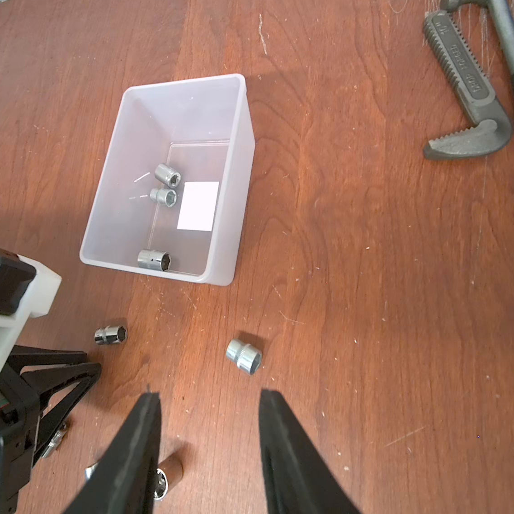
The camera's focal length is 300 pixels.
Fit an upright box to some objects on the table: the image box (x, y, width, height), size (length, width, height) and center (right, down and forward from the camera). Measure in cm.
gray metal hooked tool: [424, 10, 88, 150], [12.1, 4.8, 1.6], [15.1, -12.4, 24.4] cm
white plastic bin: [80, 74, 175, 211], [14.5, 11.5, 7.1], [-6.2, -5.4, 25.1] cm

